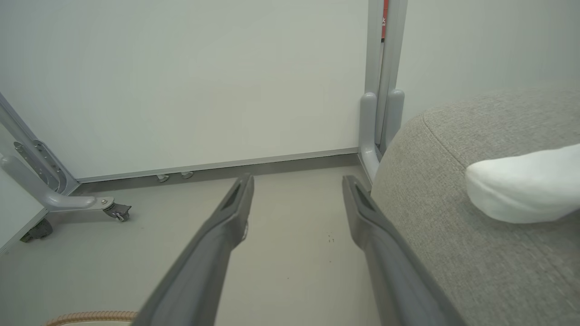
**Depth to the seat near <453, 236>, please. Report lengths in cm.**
15.5 cm

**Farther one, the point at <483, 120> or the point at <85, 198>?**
the point at <85, 198>

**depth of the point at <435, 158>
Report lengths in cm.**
19.7 cm

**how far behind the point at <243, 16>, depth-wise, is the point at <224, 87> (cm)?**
8.6 cm

